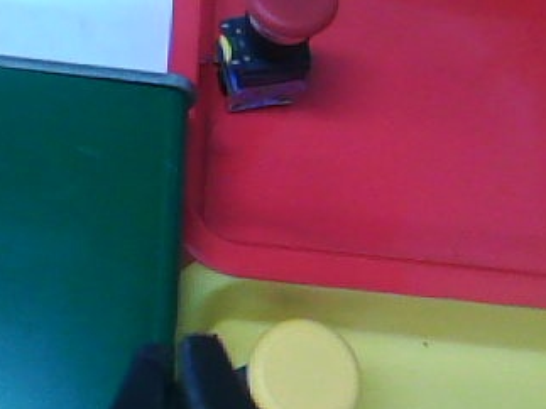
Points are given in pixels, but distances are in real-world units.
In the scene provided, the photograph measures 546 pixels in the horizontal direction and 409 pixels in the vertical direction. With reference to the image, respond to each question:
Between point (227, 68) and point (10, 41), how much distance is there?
10.2 cm

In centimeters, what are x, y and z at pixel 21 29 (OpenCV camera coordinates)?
(-11.7, -8.2, 37.8)

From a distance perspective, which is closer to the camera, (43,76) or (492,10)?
(43,76)

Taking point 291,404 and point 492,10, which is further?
point 492,10

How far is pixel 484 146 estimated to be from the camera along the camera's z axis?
41.2 cm

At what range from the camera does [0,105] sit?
0.290 meters

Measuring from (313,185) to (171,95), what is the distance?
98mm

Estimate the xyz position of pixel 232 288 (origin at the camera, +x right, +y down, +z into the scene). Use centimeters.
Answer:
(-1.6, 3.3, 33.2)

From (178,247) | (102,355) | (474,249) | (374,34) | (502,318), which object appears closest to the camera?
(102,355)

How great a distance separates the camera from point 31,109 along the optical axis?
29.2 cm

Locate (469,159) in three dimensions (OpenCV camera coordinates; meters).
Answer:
(0.091, -0.021, 0.407)

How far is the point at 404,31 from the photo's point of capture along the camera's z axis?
42.6 centimetres

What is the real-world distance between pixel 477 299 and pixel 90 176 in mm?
164

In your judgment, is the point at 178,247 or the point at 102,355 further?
the point at 178,247

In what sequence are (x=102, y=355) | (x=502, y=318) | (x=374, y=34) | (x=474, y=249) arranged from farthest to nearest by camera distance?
1. (x=374, y=34)
2. (x=474, y=249)
3. (x=502, y=318)
4. (x=102, y=355)

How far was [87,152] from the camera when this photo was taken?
29.2cm

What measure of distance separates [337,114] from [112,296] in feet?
0.540

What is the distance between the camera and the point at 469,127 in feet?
1.358

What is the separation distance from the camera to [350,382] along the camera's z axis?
0.280 m

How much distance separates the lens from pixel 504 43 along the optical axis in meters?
0.437

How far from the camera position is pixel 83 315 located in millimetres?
274

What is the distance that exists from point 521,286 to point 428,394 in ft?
0.193

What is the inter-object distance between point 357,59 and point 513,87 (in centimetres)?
7.9
